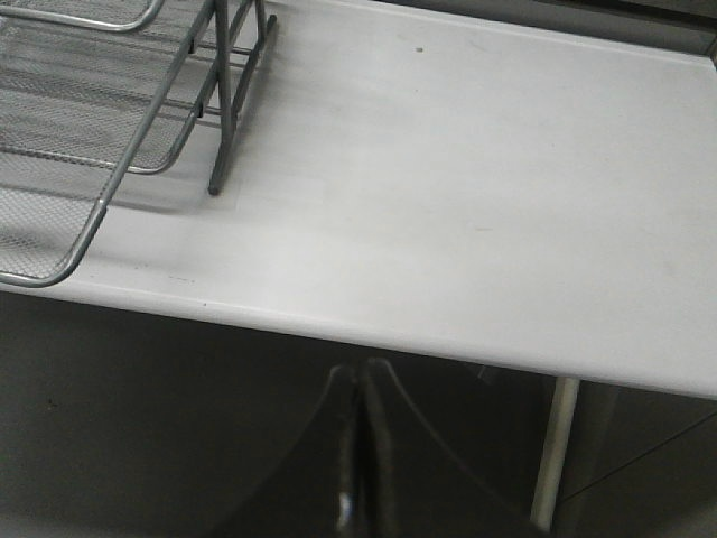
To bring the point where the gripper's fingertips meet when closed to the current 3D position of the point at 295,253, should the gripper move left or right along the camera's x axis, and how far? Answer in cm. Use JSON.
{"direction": "left", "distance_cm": 5.4}

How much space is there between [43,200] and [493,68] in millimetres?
494

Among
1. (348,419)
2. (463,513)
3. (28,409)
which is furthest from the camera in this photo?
(28,409)

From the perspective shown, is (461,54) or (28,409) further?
(28,409)

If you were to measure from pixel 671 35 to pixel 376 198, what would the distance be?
0.481 meters

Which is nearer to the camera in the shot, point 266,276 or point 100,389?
point 266,276

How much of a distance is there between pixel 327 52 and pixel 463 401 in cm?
73.0

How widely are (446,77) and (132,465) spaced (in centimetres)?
90.1

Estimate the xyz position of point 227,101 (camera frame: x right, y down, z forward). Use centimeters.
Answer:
(-11.3, -13.8, 49.3)

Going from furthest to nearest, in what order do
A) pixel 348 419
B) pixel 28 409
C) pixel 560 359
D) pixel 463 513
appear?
1. pixel 28 409
2. pixel 560 359
3. pixel 348 419
4. pixel 463 513

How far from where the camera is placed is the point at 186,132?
1.451 feet

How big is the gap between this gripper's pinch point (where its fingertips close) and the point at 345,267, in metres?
0.347

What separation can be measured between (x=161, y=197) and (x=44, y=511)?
0.816m

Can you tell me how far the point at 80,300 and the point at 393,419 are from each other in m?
0.404

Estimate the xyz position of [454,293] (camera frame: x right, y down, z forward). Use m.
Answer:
(0.083, 0.031, 0.461)

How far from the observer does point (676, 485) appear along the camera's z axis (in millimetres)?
677

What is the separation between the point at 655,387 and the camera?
1.451 ft

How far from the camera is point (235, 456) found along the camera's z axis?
1078 mm

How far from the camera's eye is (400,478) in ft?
0.235

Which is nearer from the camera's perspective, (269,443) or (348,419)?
(348,419)

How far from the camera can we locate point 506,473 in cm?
103.5

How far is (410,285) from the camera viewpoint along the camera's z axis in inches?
18.11

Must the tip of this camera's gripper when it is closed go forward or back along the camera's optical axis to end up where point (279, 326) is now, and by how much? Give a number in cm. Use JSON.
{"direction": "forward", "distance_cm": 31.2}

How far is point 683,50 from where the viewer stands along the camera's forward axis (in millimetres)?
719

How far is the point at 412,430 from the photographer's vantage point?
0.084 m

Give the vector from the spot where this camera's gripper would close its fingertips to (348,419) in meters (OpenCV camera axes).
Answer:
(-0.004, -0.006, -0.028)

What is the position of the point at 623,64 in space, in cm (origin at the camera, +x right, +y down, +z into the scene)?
(33.1, -23.6, 68.7)
